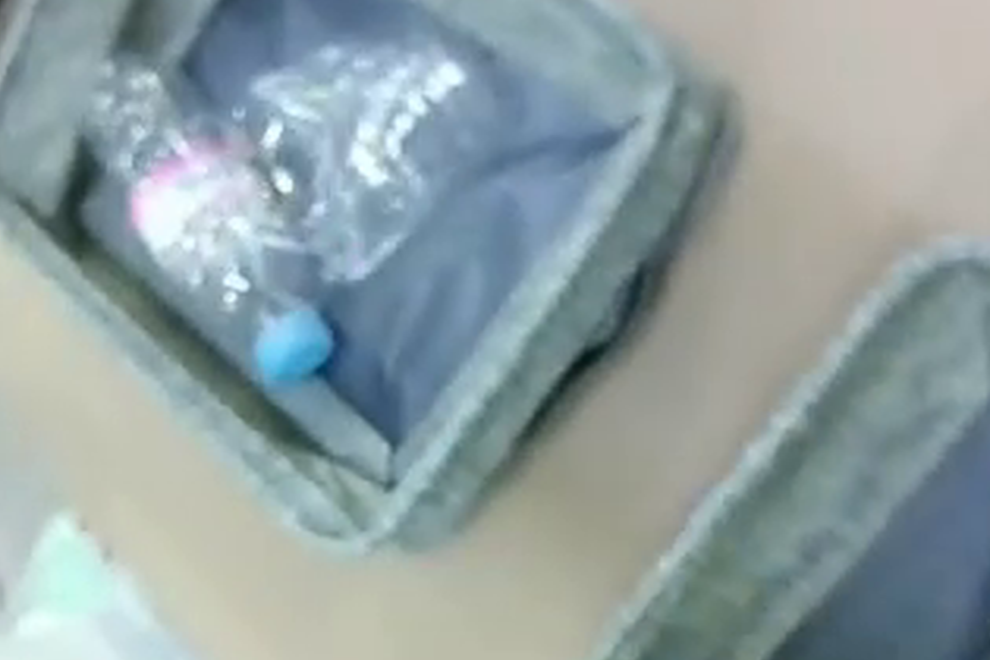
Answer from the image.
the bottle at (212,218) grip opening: 2.3 inches
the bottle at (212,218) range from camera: 18.7 inches
